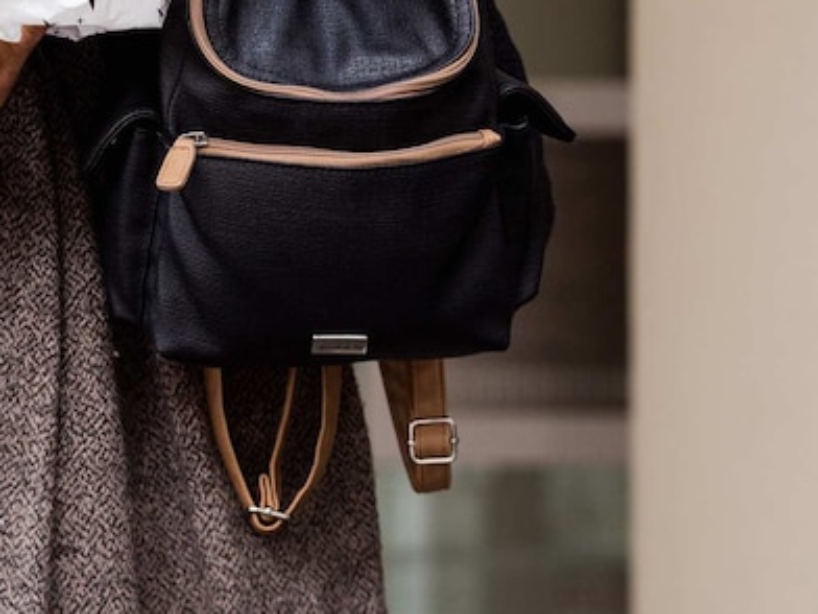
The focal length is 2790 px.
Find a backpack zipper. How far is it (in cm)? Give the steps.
Pixel: (311, 155)
Endpoints: (161, 163), (499, 143)
Size in pixels = sqrt((499 - 161)^2 + (163 - 143)^2) = 339 px
Actual size ≈ 18.0 cm
Distance = focal length * actual size / size in pixels = 2790 * 18.0 / 339 = 148.1 cm
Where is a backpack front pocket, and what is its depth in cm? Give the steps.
Pixel: (328, 251)
Endpoints: (149, 264), (524, 247)
Size in pixels = sqrt((524 - 149)^2 + (264 - 247)^2) = 375 px
Actual size ≈ 19.9 cm
Distance = focal length * actual size / size in pixels = 2790 * 19.9 / 375 = 148.1 cm
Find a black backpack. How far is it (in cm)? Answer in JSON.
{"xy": [330, 155], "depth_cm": 147.3}
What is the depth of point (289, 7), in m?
1.512
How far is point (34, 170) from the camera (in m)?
1.597
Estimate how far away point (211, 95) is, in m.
1.488
